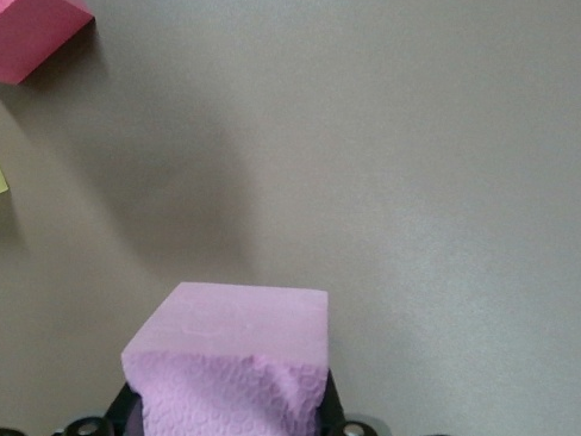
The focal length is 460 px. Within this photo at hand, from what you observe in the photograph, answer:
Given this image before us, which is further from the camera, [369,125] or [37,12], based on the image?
[369,125]

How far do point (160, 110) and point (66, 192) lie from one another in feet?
0.249

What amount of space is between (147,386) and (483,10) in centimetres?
24.6

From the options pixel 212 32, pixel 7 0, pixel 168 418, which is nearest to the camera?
pixel 168 418

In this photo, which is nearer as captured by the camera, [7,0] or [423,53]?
[7,0]

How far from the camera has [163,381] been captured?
12.5 centimetres

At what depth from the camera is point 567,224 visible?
0.906ft

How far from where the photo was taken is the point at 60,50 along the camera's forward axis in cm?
25.1

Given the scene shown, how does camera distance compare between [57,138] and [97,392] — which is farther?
[97,392]

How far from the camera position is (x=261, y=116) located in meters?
0.260

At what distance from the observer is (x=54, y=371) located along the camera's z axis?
292 millimetres

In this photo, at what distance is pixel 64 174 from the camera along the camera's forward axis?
0.265 metres

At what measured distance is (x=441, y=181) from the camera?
10.62 inches

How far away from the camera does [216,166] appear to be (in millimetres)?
266

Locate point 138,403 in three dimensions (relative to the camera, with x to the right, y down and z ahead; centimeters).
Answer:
(-4.4, 5.4, 13.0)

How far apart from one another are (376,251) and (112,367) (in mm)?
185

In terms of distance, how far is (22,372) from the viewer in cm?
29.1

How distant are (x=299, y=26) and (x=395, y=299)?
16.7cm

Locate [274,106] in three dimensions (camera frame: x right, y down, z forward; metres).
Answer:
(-0.009, -0.062, 0.259)

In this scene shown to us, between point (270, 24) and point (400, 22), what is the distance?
2.72 inches

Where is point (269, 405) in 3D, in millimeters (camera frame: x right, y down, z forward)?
(-6, 51, 124)

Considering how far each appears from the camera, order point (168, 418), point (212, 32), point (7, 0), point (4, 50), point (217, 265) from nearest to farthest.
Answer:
point (168, 418)
point (7, 0)
point (4, 50)
point (212, 32)
point (217, 265)

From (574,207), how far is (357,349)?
0.495ft
